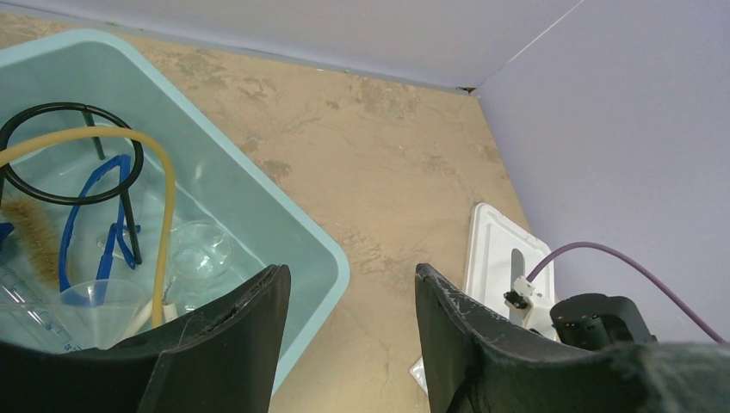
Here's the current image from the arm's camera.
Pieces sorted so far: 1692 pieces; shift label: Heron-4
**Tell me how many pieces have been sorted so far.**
So far, 1692 pieces have been sorted.

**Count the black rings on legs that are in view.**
There is one black ring on legs.

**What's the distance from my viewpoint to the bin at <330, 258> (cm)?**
32.3 centimeters

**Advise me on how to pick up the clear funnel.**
Grip it lightly and lift it slowly, as it may be breakable and other items are close around it.

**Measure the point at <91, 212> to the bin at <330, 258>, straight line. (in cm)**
24.4 centimeters

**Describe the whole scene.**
A pale teal bin holding what looks like lab equipment, including a clear funnel, a brush, a blue clamp-like item and a tan tube, sits on a worn tan surface. To the right are a white flat object, a purple cable and some black parts, with pale walls behind. Two dark gripper fingers reach in from the bottom.

